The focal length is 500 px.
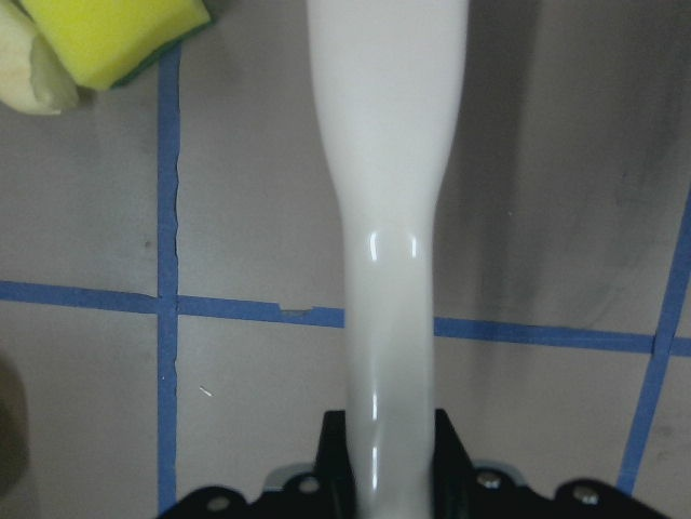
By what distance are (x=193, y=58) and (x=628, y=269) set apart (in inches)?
8.71

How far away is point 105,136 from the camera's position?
224 millimetres

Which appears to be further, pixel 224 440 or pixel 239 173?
pixel 224 440

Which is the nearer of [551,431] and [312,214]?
[312,214]

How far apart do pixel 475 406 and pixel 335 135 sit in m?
0.18

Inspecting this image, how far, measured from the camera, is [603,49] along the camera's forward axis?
0.21 meters

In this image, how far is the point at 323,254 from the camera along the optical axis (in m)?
0.24

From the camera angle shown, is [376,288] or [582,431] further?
[582,431]

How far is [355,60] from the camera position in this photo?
12.3 cm

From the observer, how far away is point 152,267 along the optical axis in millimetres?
238

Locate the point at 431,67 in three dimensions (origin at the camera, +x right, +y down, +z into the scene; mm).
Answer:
(20, -48, 126)

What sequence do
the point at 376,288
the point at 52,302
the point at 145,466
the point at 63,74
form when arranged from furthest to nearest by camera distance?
the point at 145,466, the point at 52,302, the point at 63,74, the point at 376,288

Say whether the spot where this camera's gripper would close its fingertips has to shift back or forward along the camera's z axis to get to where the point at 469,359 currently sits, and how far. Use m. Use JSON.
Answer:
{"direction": "forward", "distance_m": 0.089}

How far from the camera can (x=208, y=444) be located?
0.856 feet

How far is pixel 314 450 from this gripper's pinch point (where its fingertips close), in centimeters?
11.4

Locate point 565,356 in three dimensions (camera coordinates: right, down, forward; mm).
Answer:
(106, 50, 248)

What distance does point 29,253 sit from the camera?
0.24 metres

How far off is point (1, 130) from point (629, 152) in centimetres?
28.4

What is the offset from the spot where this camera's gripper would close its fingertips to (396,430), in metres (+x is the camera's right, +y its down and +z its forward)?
(0.001, -0.015, -0.032)

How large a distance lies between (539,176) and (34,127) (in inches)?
9.03

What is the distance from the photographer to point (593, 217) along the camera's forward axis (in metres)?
0.23

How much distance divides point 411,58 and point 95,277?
18.9 centimetres

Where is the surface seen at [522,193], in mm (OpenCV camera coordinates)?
(78, -29, 229)

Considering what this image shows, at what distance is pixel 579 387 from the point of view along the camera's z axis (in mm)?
252

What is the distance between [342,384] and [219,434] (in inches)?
2.76

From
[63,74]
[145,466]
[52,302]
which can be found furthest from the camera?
[145,466]

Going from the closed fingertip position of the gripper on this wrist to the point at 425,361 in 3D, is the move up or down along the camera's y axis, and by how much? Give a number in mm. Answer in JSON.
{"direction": "up", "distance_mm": 33}
